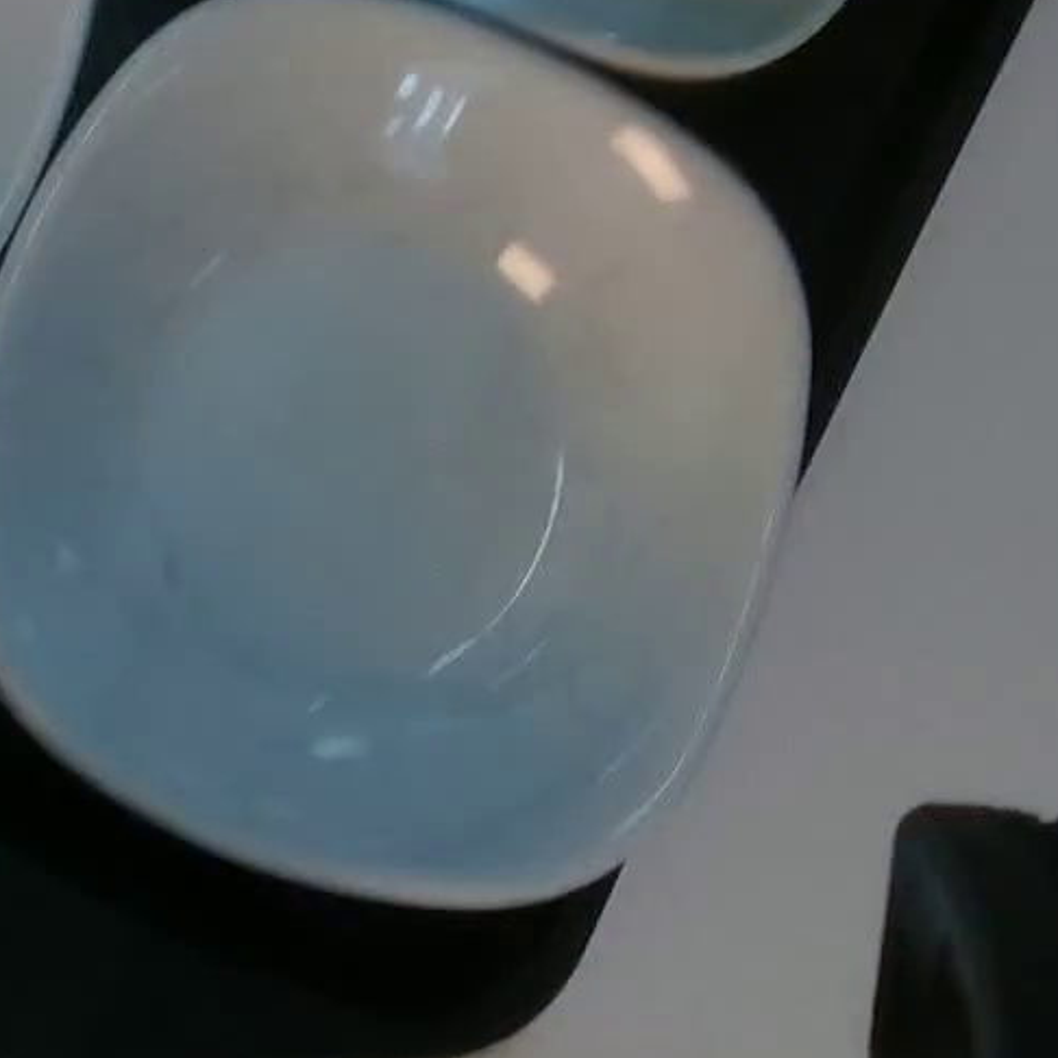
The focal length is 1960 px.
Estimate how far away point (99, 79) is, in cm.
30.7
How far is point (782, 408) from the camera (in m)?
0.315
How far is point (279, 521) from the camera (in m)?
0.305
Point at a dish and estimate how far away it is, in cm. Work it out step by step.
Pixel: (390, 379)
Edges: (222, 854), (529, 51)
Apparent size = sqrt((529 - 222)**2 + (854 - 51)**2) = 860 px
True size ~ 13.0 cm
Distance from the camera = focal length * true size / apparent size = 1960 * 13.0 / 860 = 29.6 cm
